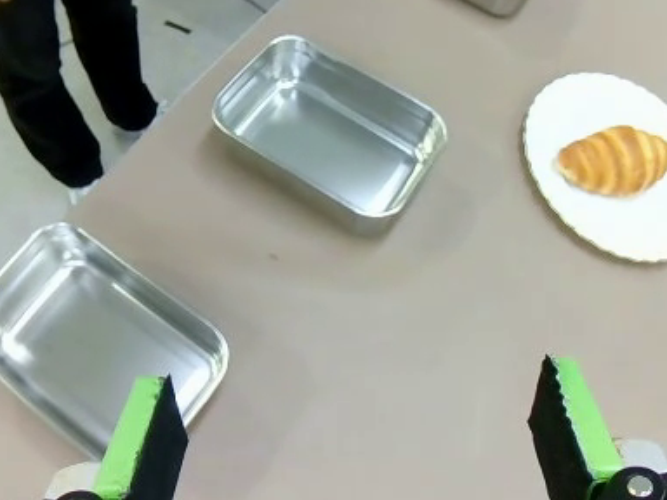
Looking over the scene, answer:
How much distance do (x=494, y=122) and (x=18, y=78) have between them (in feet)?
2.935

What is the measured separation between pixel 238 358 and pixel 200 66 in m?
1.412

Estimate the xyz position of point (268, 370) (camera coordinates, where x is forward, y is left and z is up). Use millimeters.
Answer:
(488, 51, -95)

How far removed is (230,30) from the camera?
179.1 centimetres

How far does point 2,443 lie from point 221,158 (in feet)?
1.023

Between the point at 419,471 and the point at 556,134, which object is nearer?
the point at 419,471

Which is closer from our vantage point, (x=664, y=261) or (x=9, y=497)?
(x=9, y=497)

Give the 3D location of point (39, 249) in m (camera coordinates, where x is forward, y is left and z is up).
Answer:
(0.461, 0.232, -0.001)

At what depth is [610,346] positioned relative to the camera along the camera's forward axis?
527mm

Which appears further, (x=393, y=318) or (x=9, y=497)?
(x=393, y=318)

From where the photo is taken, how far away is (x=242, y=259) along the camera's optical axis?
524 millimetres

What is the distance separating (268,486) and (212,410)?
0.073 m

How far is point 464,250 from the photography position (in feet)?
1.804

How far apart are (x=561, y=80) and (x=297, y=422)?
0.440m

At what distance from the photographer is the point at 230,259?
20.57 inches

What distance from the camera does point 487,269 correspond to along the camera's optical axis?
0.544 metres

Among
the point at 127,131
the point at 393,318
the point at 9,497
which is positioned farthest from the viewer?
the point at 127,131

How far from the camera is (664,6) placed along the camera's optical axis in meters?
0.733

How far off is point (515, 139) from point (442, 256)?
0.157 m

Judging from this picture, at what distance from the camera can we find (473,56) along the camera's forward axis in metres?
0.646

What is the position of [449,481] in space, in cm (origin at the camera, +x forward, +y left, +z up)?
(46.6, -9.1, -18.2)

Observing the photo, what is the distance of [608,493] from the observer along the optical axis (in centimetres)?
9.1

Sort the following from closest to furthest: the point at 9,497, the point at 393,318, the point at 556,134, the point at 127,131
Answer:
the point at 9,497
the point at 393,318
the point at 556,134
the point at 127,131
